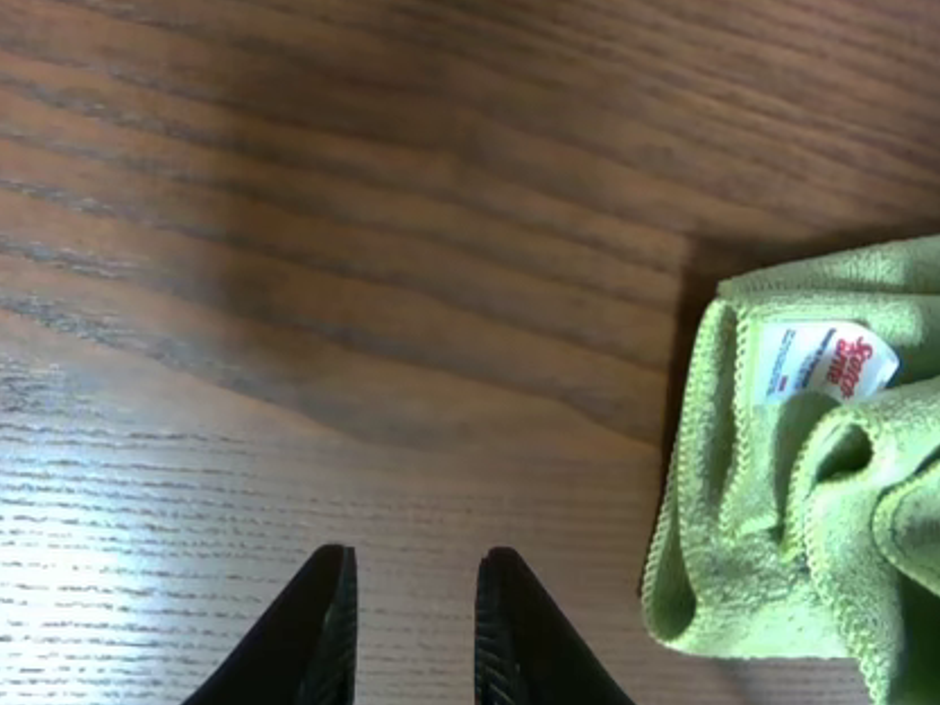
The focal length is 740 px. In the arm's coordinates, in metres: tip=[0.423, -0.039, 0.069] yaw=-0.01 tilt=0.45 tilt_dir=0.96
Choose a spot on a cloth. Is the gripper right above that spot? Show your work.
Cloth: pixel (918, 516)
Where the gripper would land: (318, 437)
Gap right in the picture: about 0.138 m
Gap up in the picture: about -0.019 m
Picture right, in the arm's axes = (cos(yaw), sin(yaw)) = (cos(-0.01), sin(-0.01)) = (1.000, -0.010)
Picture up, in the arm's axes = (-sin(yaw), cos(yaw)) = (0.010, 1.000)
Move = gap right * picture right + gap up * picture up = 0.138 * (1.000, -0.010) + (-0.019) * (0.010, 1.000) = (0.138, -0.020) m
New position = tip + move = (0.423, -0.039) + (0.138, -0.020) = (0.561, -0.059) m
Distance to move = sqrt(0.138^2 + (-0.020)^2) = 0.139 m
Lined up (within 0.02 m)? 0.139 >= 0.02, so no
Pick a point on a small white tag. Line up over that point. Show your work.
Small white tag: pixel (823, 360)
Where the gripper would land: (318, 437)
Gap right in the picture: about 0.111 m
Gap up in the picture: about 0.020 m
Picture right, in the arm's axes = (cos(yaw), sin(yaw)) = (cos(-0.01), sin(-0.01)) = (1.000, -0.010)
Picture up, in the arm's axes = (-sin(yaw), cos(yaw)) = (0.010, 1.000)
Move = gap right * picture right + gap up * picture up = 0.111 * (1.000, -0.010) + 0.020 * (0.010, 1.000) = (0.111, 0.019) m
New position = tip + move = (0.423, -0.039) + (0.111, 0.019) = (0.534, -0.020) m
Distance to move = sqrt(0.111^2 + 0.019^2) = 0.113 m
Already lined up (within 0.02 m)? 0.113 >= 0.02, so no
